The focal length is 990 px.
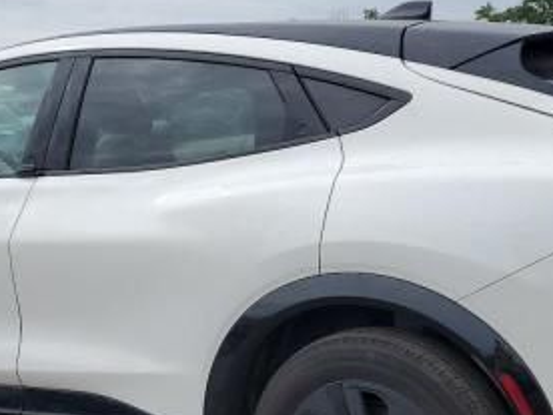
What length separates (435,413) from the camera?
258 centimetres

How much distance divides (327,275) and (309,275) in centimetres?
5

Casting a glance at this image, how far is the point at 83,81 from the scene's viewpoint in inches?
136

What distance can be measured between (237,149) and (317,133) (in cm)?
27

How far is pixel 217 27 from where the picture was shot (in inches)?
132

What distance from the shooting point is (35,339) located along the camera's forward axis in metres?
3.31

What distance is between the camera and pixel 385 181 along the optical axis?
271 cm

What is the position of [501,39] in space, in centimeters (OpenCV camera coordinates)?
(64, -48, 291)

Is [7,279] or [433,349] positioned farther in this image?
[7,279]

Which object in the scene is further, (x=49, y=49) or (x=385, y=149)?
(x=49, y=49)

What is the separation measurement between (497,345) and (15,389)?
67.2 inches

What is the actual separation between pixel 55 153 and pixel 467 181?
148 centimetres

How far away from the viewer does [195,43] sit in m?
3.29

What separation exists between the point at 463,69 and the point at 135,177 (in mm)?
1071

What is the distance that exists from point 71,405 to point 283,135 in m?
1.15

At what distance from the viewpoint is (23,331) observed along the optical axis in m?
3.34

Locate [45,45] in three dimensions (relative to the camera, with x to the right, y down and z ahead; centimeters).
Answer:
(-83, -58, 363)

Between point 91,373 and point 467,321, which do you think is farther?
point 91,373

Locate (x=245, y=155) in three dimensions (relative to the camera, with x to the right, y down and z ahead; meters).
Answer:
(-0.09, -0.16, 3.03)

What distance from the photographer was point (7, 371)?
3.36m

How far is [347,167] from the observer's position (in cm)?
280
